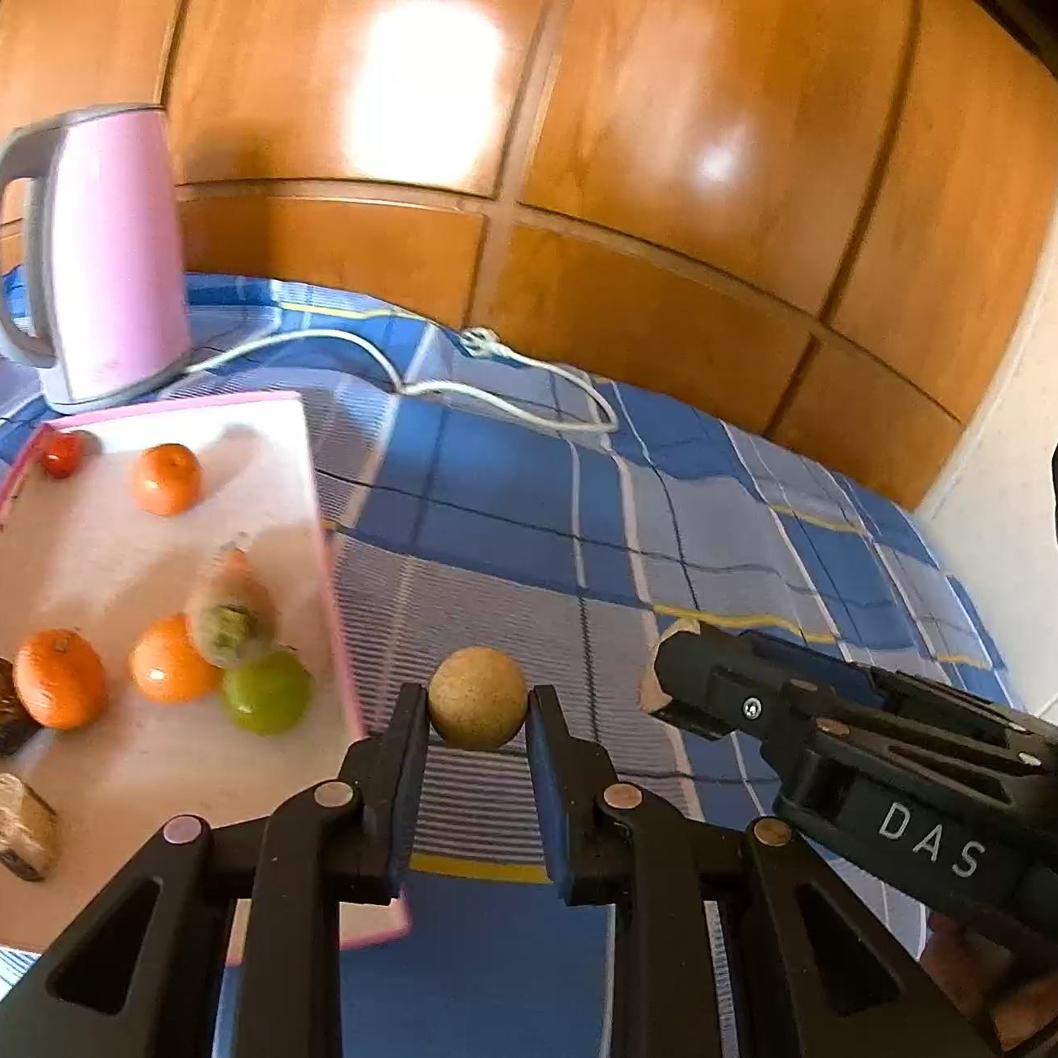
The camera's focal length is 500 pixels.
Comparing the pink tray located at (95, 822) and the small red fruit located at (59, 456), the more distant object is the small red fruit.
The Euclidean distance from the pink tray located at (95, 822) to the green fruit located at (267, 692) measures 87 millimetres.
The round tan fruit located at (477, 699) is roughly 24 millimetres across.
